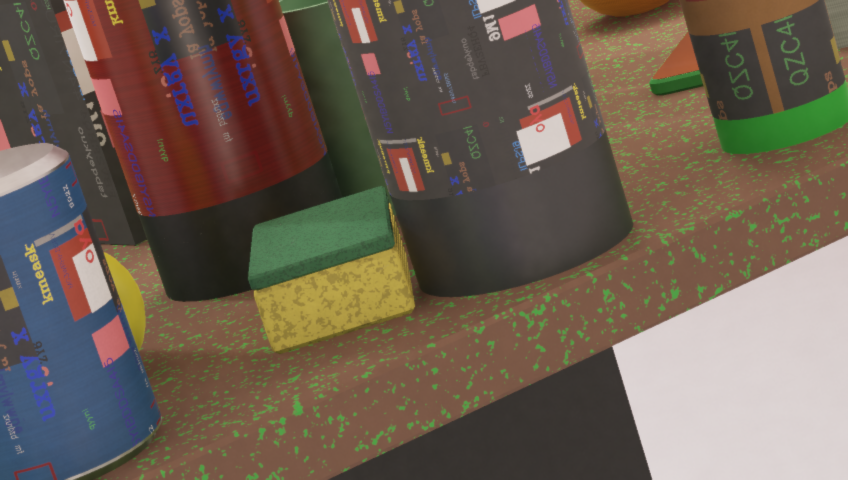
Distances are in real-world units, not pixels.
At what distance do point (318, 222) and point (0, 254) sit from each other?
180 mm

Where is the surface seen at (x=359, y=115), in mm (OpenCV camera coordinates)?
(-29, -55, 1042)

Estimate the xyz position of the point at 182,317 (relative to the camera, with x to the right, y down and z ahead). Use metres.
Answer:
(-0.102, 0.033, 0.994)

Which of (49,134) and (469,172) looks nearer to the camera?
(469,172)

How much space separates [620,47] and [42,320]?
0.546 metres

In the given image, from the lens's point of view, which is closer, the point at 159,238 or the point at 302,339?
the point at 302,339

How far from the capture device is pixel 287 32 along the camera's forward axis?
1.016 meters

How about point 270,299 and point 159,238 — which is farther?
point 159,238

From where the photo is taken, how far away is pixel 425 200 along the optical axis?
0.885m

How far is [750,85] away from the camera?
3.132 feet

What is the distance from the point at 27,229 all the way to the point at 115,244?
38.6 cm

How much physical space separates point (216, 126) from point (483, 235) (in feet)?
0.524

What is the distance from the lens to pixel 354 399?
0.831 meters

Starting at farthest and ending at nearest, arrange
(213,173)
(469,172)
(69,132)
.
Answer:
(69,132) → (213,173) → (469,172)

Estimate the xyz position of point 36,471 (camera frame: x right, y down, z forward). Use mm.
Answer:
(-133, 79, 804)

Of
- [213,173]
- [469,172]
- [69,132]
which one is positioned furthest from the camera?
[69,132]

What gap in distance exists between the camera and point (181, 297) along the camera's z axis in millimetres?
1019

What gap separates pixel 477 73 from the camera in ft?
2.827

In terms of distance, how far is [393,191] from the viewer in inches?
35.51

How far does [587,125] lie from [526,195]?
0.126 ft

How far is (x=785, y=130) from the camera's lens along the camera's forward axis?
3.140 feet

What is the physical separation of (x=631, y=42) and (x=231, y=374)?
0.457m

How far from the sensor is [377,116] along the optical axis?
88.7 cm
